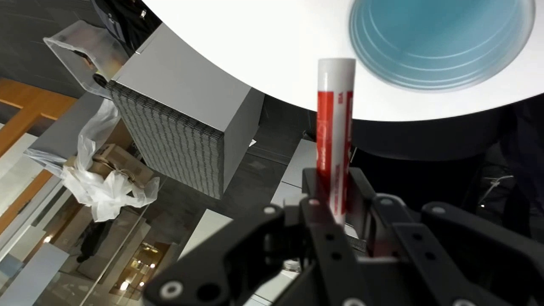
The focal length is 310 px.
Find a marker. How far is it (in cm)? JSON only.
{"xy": [335, 123], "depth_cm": 14.6}
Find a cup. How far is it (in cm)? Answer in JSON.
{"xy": [437, 42], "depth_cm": 20.7}
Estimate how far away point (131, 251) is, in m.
4.769
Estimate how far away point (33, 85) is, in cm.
323.3
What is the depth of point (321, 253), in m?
0.090
